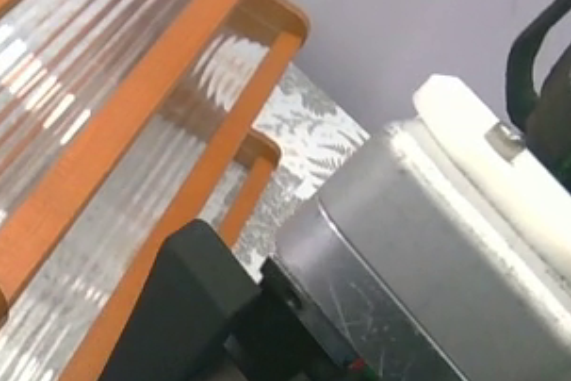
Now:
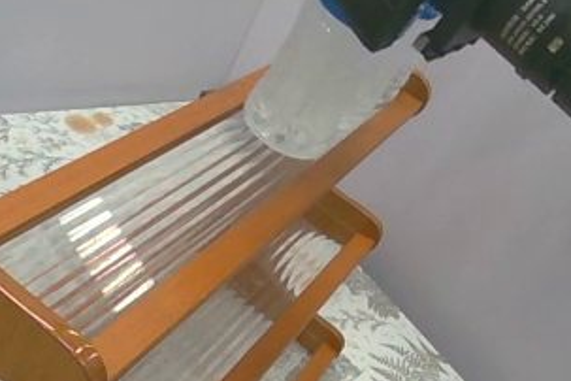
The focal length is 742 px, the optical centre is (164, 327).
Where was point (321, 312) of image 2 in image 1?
[255, 124]
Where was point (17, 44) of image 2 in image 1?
out of view
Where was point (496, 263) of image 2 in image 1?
[435, 38]
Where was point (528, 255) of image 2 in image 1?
[468, 26]
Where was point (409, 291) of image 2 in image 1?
[345, 81]
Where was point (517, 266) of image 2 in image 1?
[457, 40]
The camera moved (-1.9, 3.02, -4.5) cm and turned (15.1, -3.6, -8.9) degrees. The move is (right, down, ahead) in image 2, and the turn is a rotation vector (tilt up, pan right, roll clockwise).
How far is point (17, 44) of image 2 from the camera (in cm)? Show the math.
In image 1: out of view, so can't triangulate
Estimated depth ≈ 87.1 cm
